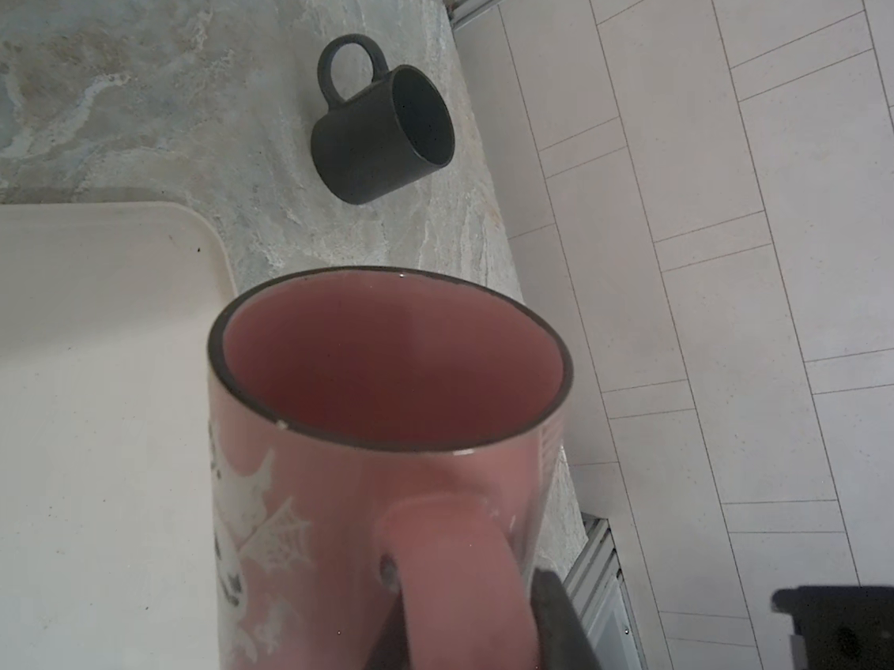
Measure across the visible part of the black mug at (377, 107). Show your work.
Physical size ~ 11.3 cm
Opposite edges: (310, 139), (431, 83)
Size in pixels = sqrt((431 - 310)**2 + (139 - 83)**2) = 133 px
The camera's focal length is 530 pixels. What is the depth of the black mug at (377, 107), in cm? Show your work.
Depth = focal length * physical size / size in pixels = 530 * 11.3 / 133 = 45.0 cm
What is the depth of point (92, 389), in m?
0.286
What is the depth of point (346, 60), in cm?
51.9
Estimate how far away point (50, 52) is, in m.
0.306
